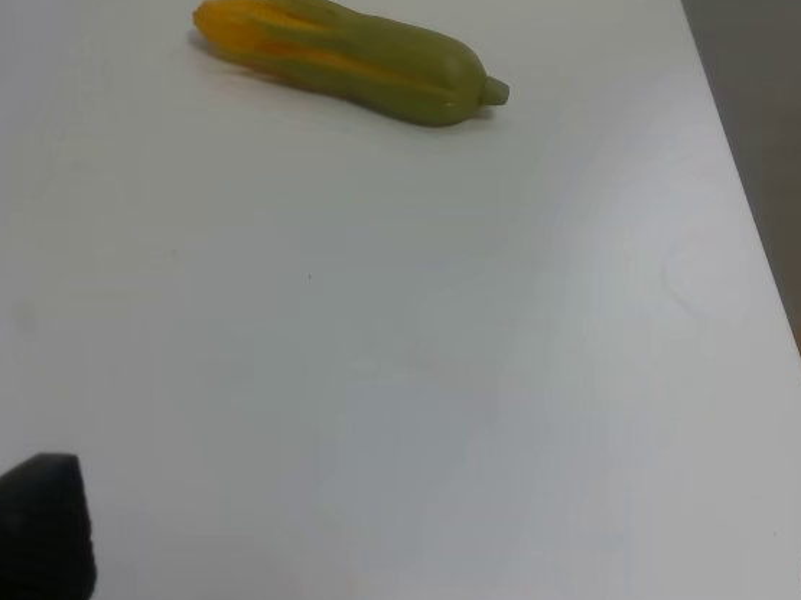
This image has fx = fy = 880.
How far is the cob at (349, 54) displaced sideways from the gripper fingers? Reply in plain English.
It's 0.043 m left.

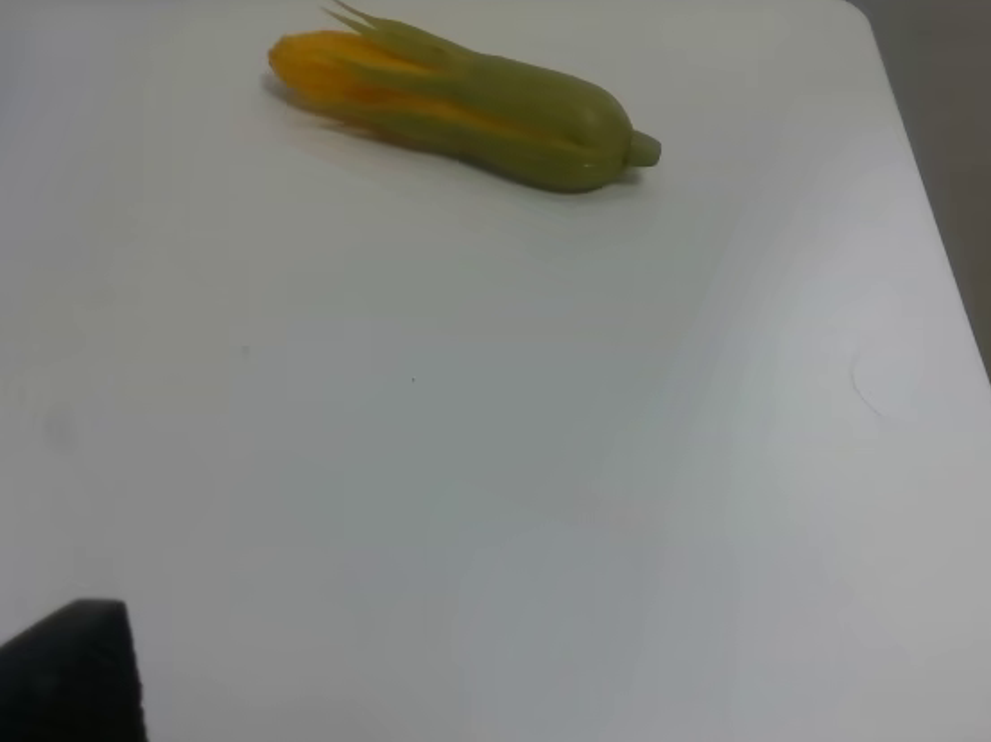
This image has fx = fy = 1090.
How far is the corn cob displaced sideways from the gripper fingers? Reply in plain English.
It's 0.041 m left.

